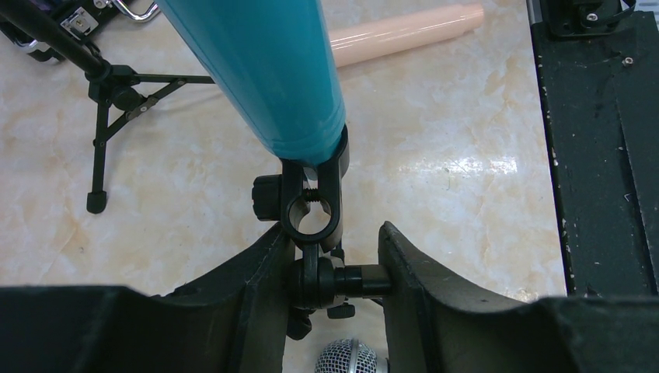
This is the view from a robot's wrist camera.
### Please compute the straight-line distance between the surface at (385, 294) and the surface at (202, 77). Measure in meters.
0.295 meters

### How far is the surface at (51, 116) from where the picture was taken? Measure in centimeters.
35.7 centimeters

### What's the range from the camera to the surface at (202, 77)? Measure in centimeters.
32.6 centimeters

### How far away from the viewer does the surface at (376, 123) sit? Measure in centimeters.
32.9 centimeters

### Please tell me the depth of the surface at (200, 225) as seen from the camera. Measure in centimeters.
31.5 centimeters

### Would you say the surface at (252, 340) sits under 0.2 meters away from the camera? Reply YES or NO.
YES

